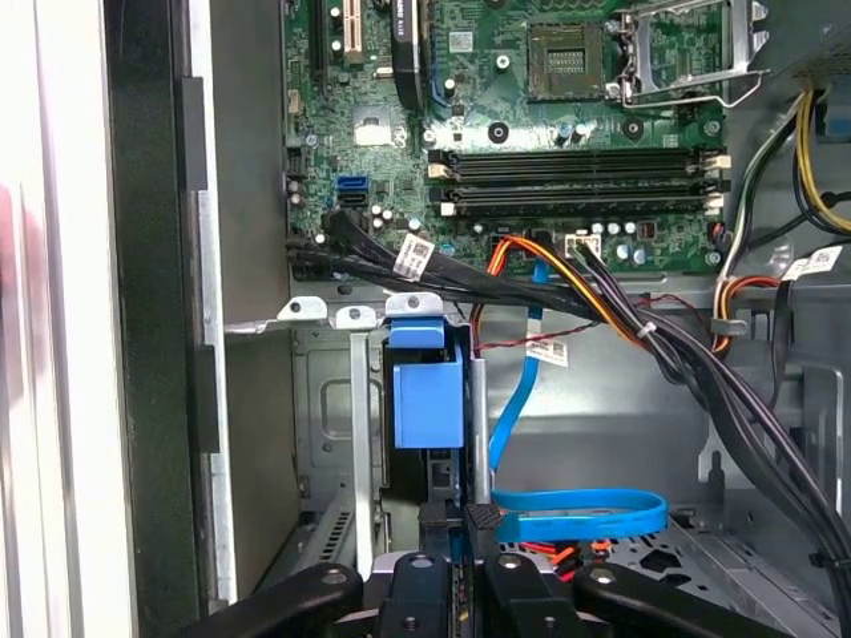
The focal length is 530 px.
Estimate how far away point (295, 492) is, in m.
0.309
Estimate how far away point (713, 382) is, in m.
0.221
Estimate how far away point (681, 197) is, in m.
0.283
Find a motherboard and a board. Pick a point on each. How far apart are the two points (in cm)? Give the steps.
Motherboard: at (459, 122), depth ~ 29.7 cm
Board: at (350, 126), depth ~ 29.9 cm
Difference across the image ~ 6.2 cm
Depth difference = 29.9 - 29.7 = 0.2 cm
Distance = sqrt(difference across the image**2 + depth difference**2) = sqrt(6.2**2 + 0.2**2) = 6.2 cm
